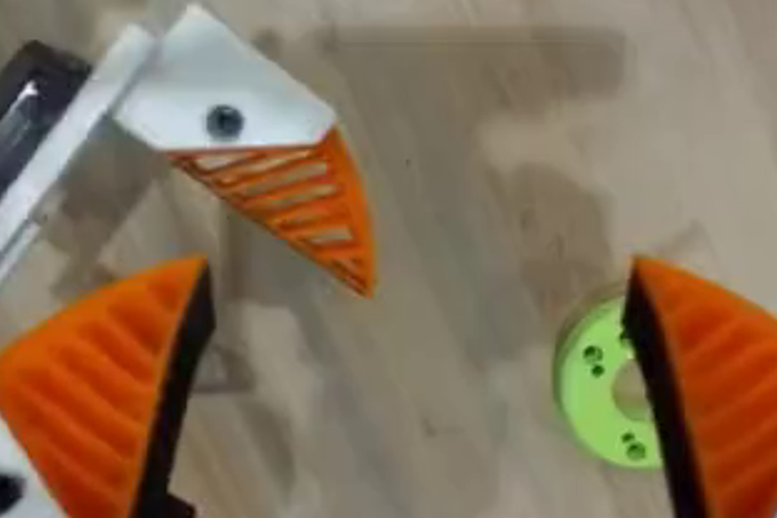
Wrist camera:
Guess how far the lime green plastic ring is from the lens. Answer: Around 45.5 centimetres.
